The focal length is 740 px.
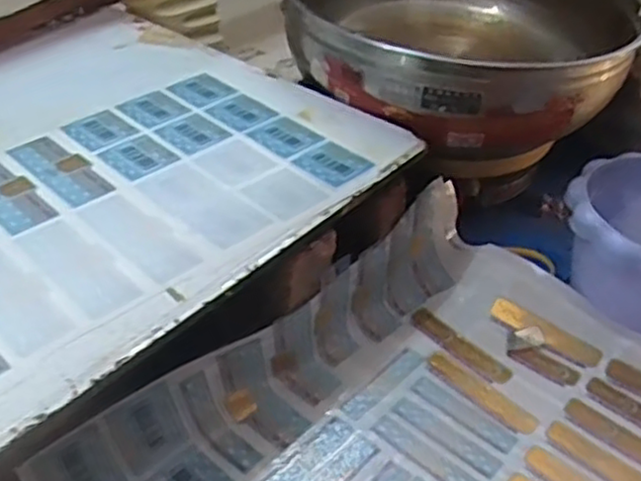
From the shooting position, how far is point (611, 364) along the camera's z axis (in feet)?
1.902

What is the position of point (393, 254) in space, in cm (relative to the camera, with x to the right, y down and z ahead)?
(5.9, 1.2, 59.8)

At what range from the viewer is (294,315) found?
20.55 inches

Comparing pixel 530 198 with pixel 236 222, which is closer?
pixel 236 222

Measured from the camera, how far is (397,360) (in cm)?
57.7

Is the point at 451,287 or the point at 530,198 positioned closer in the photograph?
the point at 451,287

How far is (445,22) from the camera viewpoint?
0.691 m

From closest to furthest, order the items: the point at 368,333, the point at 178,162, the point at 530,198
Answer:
the point at 178,162 < the point at 368,333 < the point at 530,198

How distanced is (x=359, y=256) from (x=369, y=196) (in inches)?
2.06

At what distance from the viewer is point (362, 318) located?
1.963 ft

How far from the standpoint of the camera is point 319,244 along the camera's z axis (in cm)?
49.9

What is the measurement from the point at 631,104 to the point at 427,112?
0.299 meters

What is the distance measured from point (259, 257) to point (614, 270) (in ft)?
0.901

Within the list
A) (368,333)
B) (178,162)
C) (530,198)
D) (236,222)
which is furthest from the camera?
(530,198)

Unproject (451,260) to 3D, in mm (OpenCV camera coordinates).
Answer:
(117, 18, 652)

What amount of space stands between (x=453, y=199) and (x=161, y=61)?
11.39 inches

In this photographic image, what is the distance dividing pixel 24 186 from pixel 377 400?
0.293 m

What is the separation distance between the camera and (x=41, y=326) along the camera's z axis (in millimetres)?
412

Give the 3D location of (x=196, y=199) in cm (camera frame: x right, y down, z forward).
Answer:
(-8.5, -2.8, 50.5)

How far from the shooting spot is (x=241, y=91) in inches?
24.68

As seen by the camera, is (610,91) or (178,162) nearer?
(178,162)

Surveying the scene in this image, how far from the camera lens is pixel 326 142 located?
56.2 centimetres

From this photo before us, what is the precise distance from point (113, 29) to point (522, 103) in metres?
0.401
